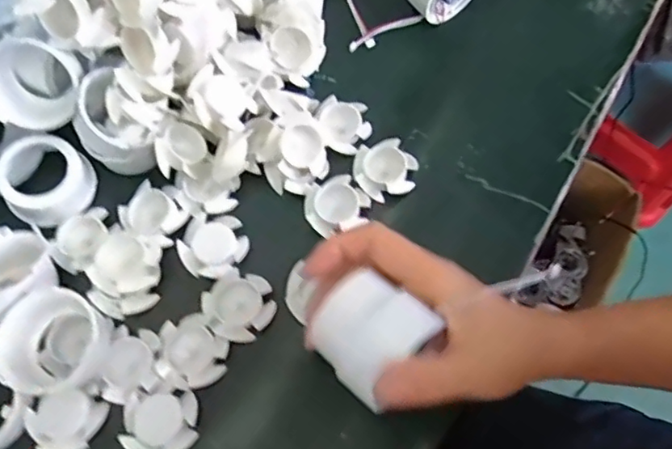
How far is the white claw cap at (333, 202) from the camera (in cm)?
36.6
